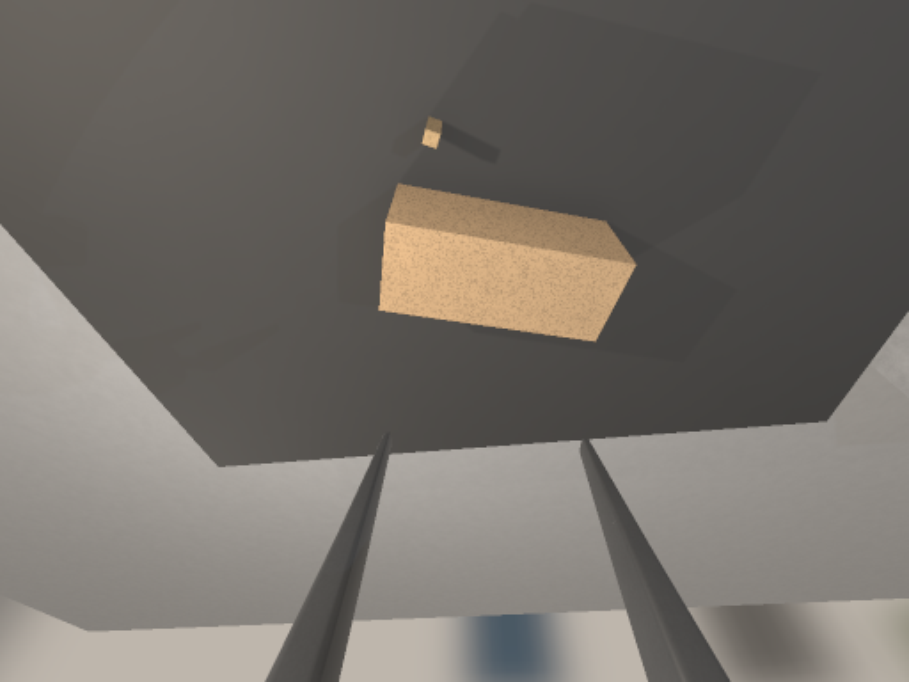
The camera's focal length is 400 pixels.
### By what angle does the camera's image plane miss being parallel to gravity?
about 50 deg

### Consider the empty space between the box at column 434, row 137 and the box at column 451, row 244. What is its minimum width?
about 5.9cm

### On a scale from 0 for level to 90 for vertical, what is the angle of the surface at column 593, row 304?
about 0 deg

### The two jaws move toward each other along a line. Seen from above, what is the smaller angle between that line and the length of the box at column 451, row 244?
about 10 deg

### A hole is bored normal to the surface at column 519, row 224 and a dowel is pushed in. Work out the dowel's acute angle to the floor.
about 0 deg

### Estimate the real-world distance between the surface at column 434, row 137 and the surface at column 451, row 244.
about 10.0cm

